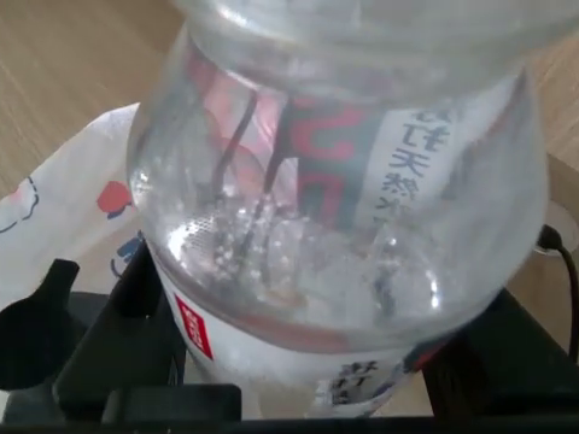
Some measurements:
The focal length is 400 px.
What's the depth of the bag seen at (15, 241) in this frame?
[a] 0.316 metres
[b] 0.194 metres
[b]
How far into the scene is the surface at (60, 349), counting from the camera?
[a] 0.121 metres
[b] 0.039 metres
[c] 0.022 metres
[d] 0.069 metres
[a]
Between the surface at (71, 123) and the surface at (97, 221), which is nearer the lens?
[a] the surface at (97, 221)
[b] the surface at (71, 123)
[a]
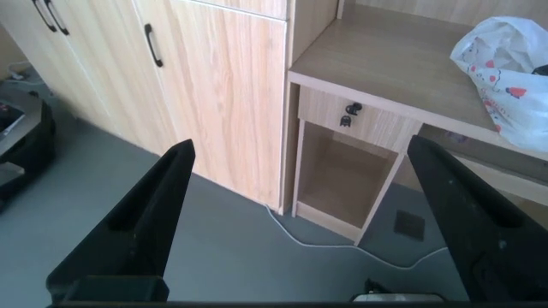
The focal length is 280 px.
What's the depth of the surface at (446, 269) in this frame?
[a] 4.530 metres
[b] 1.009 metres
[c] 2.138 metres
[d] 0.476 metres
[b]
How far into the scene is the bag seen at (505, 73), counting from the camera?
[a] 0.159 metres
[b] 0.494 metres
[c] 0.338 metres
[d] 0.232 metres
[b]
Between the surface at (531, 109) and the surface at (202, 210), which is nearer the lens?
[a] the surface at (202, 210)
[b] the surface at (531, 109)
[b]
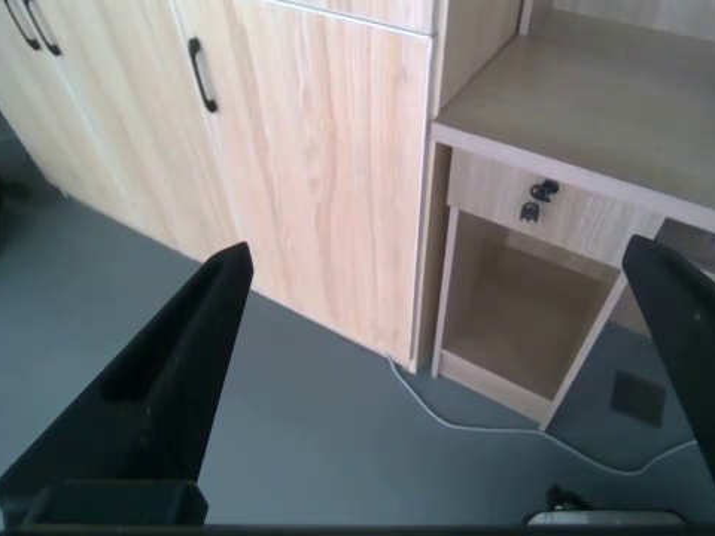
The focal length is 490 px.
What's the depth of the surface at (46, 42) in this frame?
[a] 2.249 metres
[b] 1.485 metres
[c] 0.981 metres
[c]
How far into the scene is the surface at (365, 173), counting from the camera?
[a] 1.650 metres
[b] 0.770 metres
[b]
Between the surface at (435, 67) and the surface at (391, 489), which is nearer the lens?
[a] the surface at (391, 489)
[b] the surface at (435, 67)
[b]
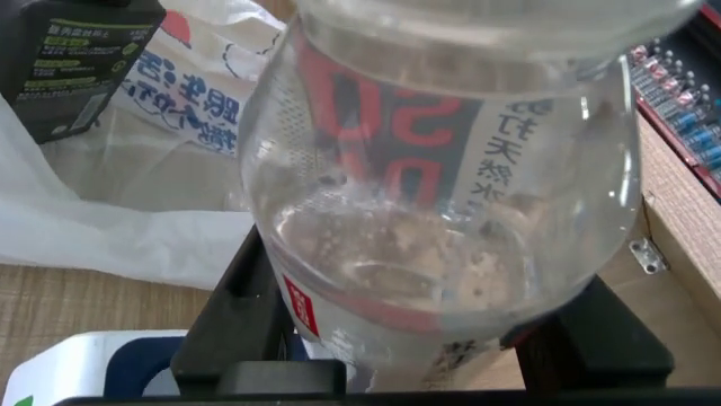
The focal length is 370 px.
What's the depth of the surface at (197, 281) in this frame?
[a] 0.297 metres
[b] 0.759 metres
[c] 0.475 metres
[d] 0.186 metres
[d]
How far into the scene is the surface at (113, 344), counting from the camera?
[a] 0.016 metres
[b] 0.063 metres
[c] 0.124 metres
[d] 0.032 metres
[c]
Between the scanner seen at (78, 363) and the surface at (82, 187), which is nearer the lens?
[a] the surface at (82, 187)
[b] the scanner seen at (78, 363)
[b]
